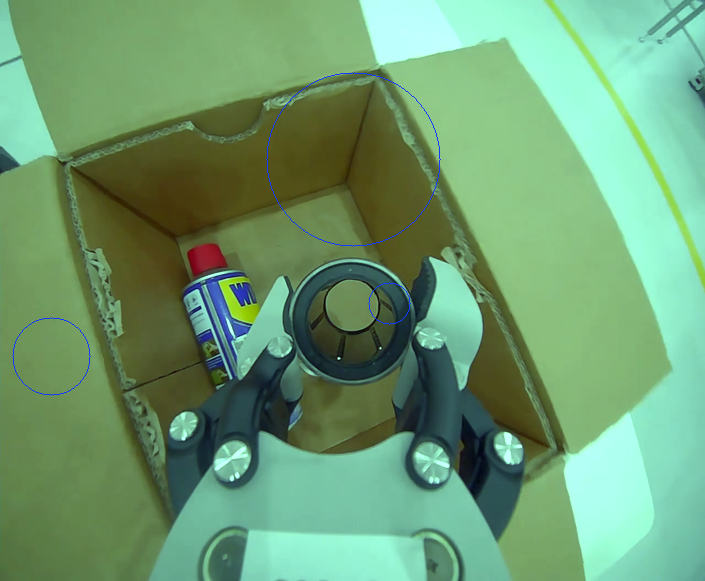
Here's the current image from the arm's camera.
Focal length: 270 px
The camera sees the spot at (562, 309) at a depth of 17.3 cm.
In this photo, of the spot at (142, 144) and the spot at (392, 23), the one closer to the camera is the spot at (142, 144).
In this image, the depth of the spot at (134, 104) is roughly 15.6 cm.
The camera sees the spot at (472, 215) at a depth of 17.7 cm.
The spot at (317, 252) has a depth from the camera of 32.2 cm.
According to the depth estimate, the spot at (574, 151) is 19.3 cm from the camera.
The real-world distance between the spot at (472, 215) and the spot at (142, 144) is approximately 22.7 cm.
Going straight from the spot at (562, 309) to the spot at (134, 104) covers 31.5 cm.
